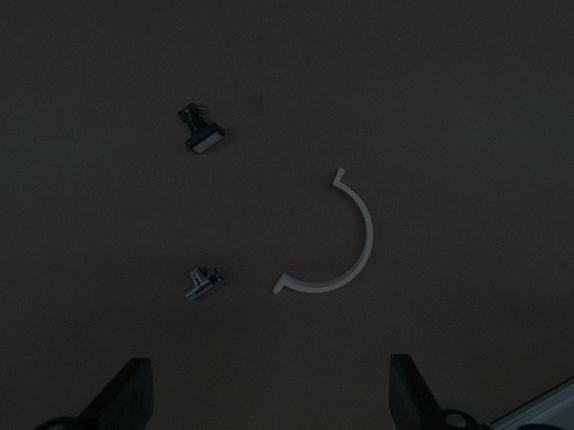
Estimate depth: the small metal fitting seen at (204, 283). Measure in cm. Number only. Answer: 56.1
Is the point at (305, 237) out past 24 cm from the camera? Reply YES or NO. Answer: YES.
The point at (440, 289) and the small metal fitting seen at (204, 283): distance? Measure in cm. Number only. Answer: 32.8
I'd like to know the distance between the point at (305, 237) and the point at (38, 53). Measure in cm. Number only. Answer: 45.6
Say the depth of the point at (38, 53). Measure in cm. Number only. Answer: 57.2
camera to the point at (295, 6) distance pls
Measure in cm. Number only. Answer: 54.3
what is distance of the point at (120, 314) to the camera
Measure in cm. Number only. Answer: 59.1
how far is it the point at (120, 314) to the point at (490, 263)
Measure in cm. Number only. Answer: 53.2
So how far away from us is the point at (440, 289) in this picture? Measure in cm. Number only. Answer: 55.5
